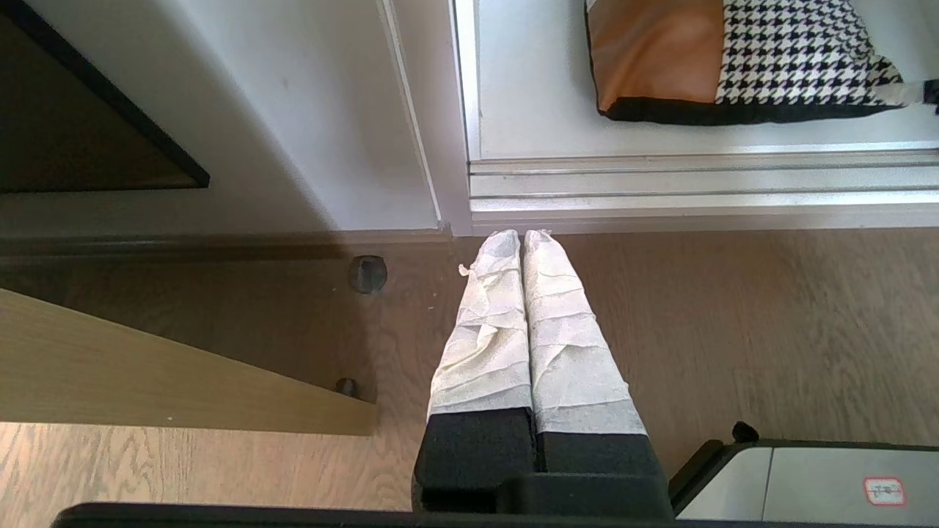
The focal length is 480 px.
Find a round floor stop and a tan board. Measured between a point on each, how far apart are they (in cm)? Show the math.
Round floor stop: pixel (367, 272), depth: about 77.0 cm
Tan board: pixel (147, 375), depth: about 23.6 cm
Gap across the image: about 5.1 cm
Depth gap = 77.0 - 23.6 = 53.4 cm
Total distance = sqrt(gap across the image^2 + depth gap^2) = sqrt(5.1^2 + 53.4^2) = 53.6 cm
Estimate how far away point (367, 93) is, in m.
0.45
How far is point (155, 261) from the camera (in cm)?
80.0
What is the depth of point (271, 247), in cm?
75.9
